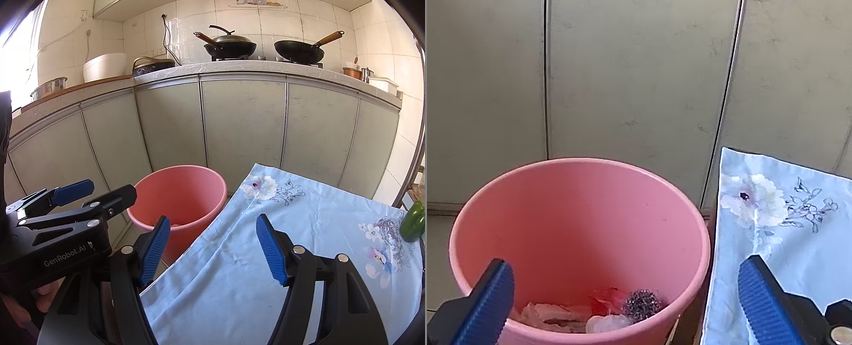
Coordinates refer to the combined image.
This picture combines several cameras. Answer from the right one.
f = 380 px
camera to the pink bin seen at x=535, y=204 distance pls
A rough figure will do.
Approximately 40 centimeters
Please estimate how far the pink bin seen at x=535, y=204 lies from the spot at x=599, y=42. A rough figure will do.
Approximately 44 centimeters
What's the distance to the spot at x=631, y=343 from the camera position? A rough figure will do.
Approximately 25 centimeters
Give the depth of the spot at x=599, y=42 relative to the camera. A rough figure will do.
Approximately 72 centimeters
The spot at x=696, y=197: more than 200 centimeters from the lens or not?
No
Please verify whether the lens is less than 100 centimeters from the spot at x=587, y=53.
Yes
